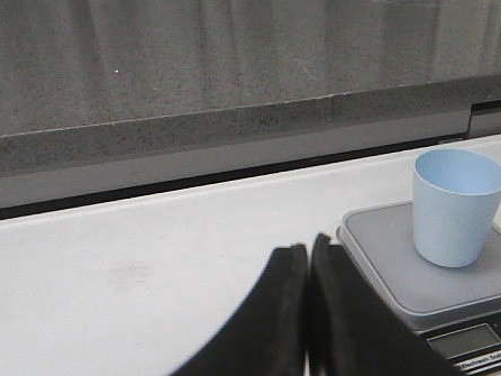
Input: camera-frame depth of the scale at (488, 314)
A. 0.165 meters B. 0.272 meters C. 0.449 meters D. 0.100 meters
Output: C.
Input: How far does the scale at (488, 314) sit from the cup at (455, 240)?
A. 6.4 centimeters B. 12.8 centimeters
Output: A.
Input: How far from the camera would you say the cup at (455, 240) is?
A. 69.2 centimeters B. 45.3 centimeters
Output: B.
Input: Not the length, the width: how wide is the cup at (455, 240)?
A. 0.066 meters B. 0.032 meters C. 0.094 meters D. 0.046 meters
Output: A.
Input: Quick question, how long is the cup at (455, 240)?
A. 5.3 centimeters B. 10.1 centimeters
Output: B.
